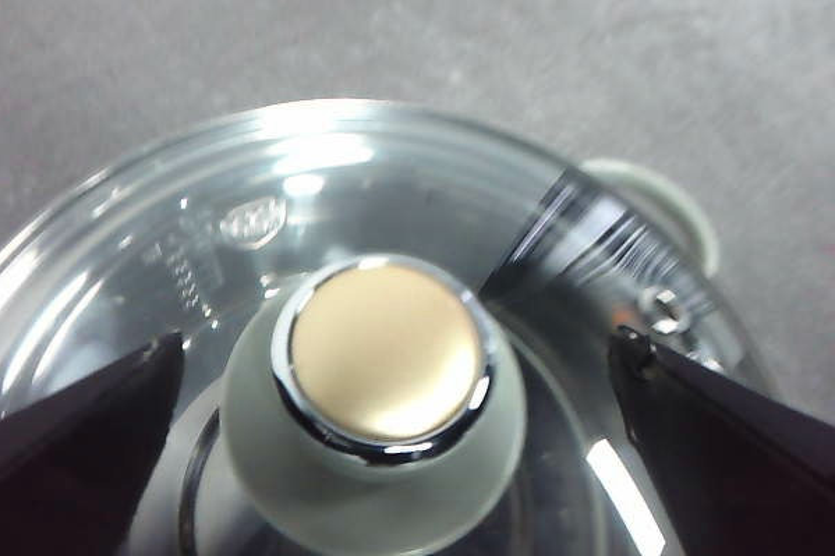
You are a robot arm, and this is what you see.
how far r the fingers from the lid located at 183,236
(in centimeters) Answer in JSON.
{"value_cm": 12.0}

